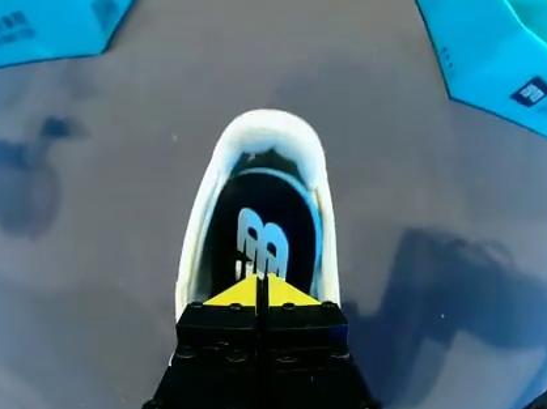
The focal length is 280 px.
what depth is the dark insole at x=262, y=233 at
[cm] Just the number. 13.1
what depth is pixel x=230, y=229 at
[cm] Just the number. 13.5
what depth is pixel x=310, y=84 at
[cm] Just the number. 24.5
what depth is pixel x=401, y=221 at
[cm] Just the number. 23.0
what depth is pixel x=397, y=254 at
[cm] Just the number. 22.4
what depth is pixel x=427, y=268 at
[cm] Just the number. 22.4
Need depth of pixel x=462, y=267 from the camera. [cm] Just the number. 22.9
